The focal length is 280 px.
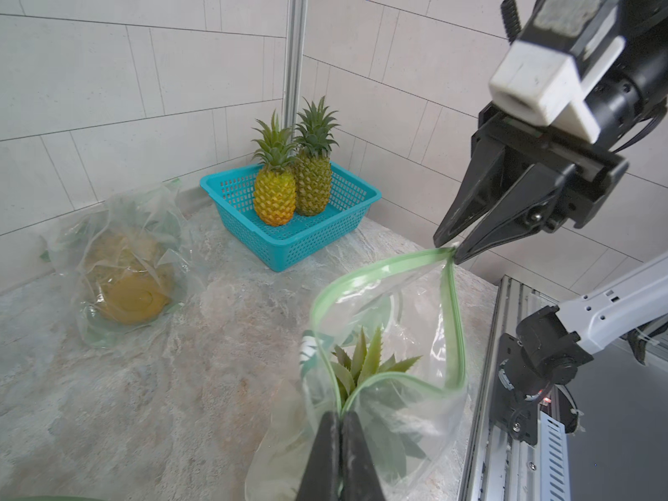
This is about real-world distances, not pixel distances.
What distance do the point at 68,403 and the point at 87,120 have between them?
399mm

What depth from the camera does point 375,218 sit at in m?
0.853

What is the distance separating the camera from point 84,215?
52.3 cm

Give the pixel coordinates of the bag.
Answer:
(410, 390)

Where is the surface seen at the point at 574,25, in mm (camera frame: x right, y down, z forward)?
(112, -97, 130)

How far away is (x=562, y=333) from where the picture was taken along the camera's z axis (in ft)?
1.266

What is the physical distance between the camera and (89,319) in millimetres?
420

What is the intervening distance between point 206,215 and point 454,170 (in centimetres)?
60.4

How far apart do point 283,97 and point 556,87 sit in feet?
2.571

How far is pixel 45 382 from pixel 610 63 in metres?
0.603

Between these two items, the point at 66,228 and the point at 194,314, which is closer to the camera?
the point at 194,314

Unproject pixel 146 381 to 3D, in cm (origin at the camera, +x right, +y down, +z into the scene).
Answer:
(-25.3, 16.7, 38.3)

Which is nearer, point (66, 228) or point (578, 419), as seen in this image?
point (578, 419)

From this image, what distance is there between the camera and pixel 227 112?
0.678 m

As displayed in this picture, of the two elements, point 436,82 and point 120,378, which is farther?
point 436,82

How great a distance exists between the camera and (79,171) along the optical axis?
0.492 meters

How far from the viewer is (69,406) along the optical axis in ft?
1.138

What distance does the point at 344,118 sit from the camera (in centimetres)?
77.4
